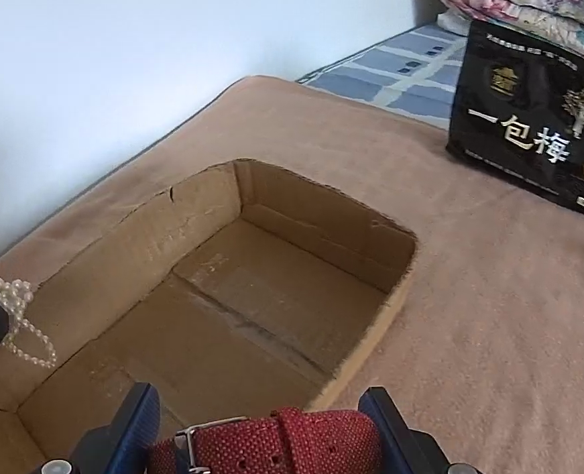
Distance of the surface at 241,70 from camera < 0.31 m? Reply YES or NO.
NO

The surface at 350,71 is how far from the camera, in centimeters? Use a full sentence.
In camera coordinates, the surface at 350,71 has a depth of 67.2 cm.

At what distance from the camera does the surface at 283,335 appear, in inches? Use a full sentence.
The estimated depth of the surface at 283,335 from the camera is 10.4 in.

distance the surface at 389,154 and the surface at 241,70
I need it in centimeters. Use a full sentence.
distance from the surface at 389,154 to the surface at 241,70 is roughly 26.4 cm

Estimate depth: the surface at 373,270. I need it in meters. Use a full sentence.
The depth of the surface at 373,270 is 0.285 m.

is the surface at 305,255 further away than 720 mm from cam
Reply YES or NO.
NO

